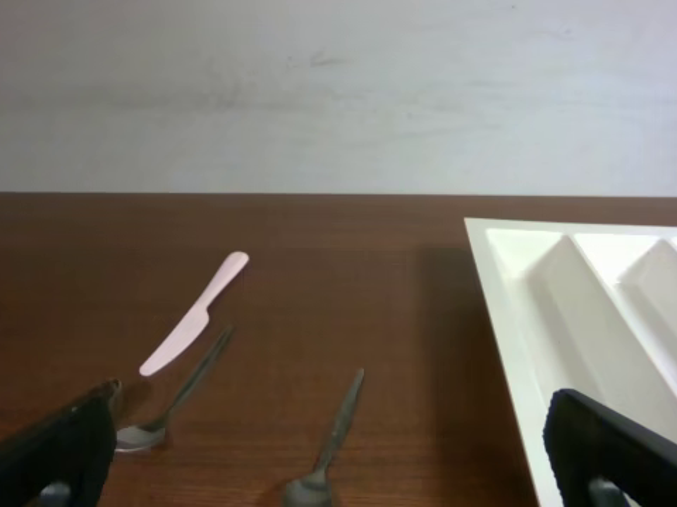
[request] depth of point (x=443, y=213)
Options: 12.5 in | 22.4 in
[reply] 22.4 in
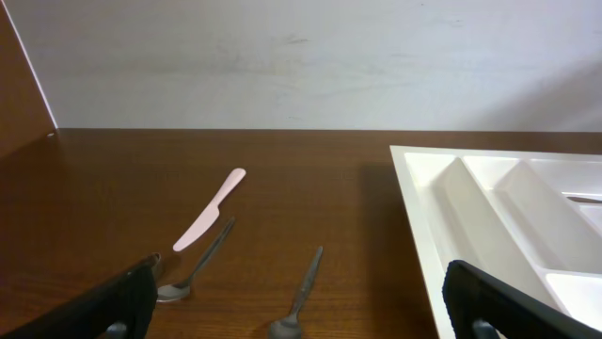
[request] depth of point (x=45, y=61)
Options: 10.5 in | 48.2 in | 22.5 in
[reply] 22.5 in
